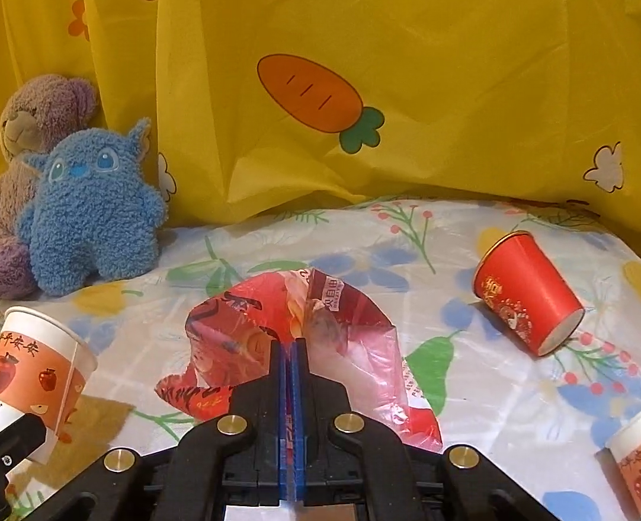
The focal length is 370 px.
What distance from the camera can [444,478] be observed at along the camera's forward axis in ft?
0.212

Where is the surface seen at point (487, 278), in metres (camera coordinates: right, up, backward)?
(0.136, -0.014, -0.275)

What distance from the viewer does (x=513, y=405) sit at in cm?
21.5

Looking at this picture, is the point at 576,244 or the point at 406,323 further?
the point at 576,244

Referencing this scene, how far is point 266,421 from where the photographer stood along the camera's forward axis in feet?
0.271

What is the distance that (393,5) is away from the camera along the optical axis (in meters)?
0.314

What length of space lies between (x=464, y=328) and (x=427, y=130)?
8.87 inches

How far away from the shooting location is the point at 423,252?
15.18 inches

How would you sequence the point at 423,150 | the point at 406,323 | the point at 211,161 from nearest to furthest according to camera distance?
1. the point at 406,323
2. the point at 211,161
3. the point at 423,150

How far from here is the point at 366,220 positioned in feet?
1.366

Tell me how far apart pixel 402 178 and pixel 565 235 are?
0.212 m

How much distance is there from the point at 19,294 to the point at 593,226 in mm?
730

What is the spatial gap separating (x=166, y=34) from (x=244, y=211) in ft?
0.731

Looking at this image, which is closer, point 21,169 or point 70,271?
point 70,271

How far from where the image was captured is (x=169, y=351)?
288 mm

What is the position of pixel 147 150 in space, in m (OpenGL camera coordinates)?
(-0.219, 0.142, -0.415)

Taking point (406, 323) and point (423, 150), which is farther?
point (423, 150)

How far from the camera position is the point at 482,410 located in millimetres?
217

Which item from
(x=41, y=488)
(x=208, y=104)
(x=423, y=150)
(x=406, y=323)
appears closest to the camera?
(x=41, y=488)

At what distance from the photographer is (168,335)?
1.005ft

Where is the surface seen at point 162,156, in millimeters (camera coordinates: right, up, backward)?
(-189, 127, -399)

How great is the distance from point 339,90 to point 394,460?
1.381 ft

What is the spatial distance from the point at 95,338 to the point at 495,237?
0.436m
